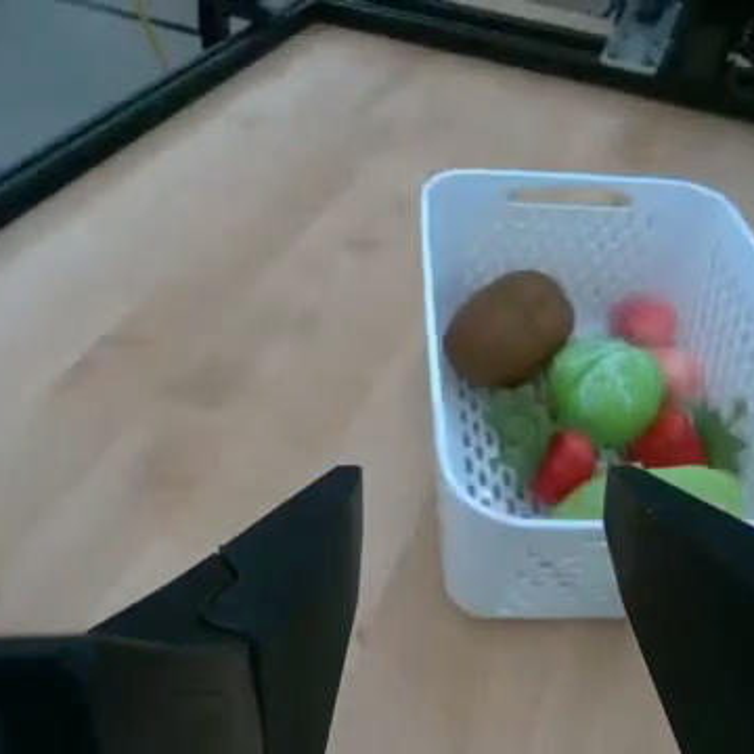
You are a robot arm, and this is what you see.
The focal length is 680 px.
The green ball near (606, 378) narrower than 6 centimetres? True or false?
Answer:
True.
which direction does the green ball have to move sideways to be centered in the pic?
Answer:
left
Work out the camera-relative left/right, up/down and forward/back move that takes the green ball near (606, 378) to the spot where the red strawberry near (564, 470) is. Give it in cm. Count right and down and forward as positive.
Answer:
-2.1, +3.8, -1.5
